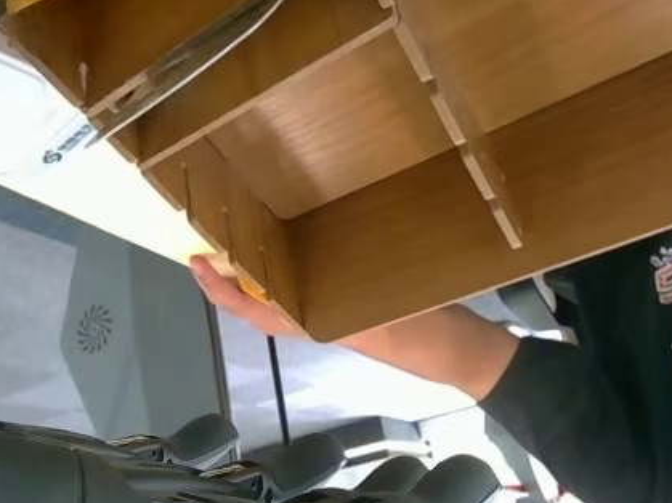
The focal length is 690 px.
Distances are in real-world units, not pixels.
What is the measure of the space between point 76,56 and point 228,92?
5.1 cm

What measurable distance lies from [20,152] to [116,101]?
0.392ft

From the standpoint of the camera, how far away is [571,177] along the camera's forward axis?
0.263m

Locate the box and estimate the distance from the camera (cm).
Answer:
(555, 114), 27.3 cm

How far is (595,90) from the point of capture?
0.269 meters

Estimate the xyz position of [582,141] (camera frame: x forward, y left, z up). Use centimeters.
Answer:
(26.5, -9.0, 4.0)

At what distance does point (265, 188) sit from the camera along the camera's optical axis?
301mm

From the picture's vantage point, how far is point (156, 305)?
1.305 meters

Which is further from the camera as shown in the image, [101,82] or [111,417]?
[111,417]

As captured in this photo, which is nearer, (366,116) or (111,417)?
(366,116)

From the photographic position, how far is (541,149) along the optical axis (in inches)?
10.67

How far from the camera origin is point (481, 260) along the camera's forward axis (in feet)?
0.876

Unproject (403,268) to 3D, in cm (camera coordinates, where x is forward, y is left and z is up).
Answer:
(28.2, -2.7, -0.7)

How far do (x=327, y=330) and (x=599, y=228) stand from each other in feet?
0.363

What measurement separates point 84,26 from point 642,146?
0.641 feet

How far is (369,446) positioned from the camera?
488.6 cm

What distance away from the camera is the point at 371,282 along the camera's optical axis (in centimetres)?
28.6

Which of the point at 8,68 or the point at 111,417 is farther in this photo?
the point at 111,417

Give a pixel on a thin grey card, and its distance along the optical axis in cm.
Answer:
(174, 63), 20.9 cm
